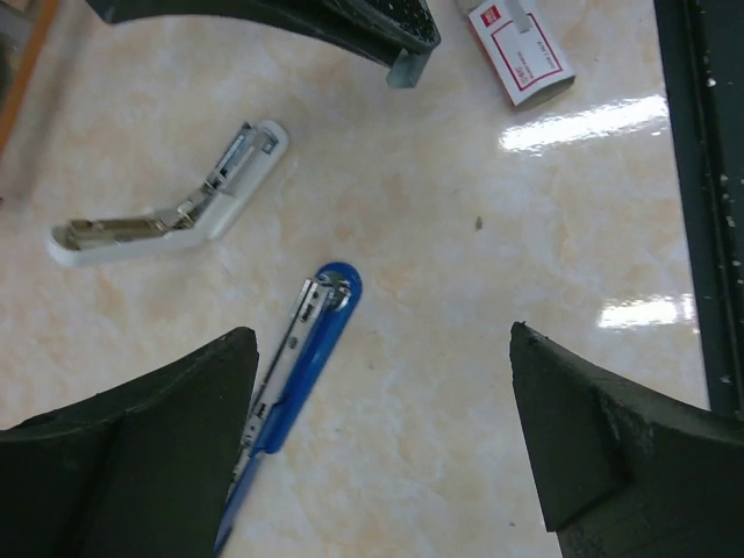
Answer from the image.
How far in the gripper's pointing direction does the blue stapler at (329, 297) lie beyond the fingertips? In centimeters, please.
10.6cm
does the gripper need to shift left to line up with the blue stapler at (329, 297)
Yep
